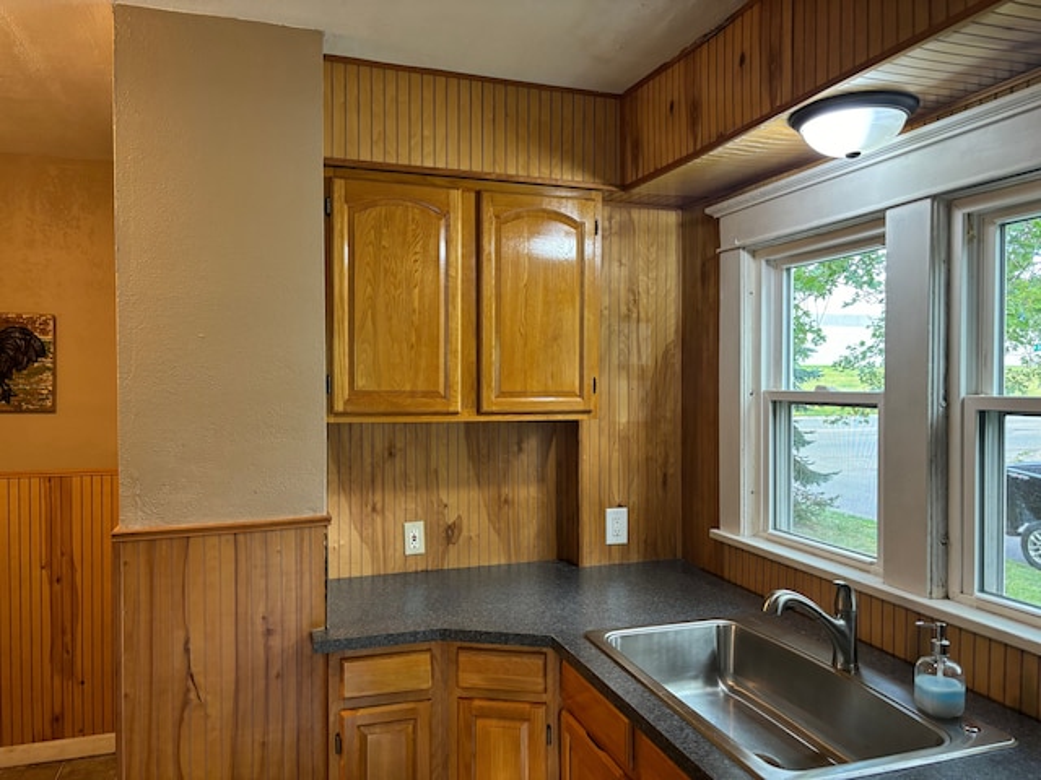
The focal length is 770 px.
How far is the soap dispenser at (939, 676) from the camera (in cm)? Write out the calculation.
Edges: (941, 621), (938, 719)
Physical span ≈ 19.4 cm
Span in pixels = √((941 − 938)² + (719 − 621)²) = 98 px
Distance = focal length × physical span ÷ span in pixels = 770 × 19.4 ÷ 98 = 152.4 cm
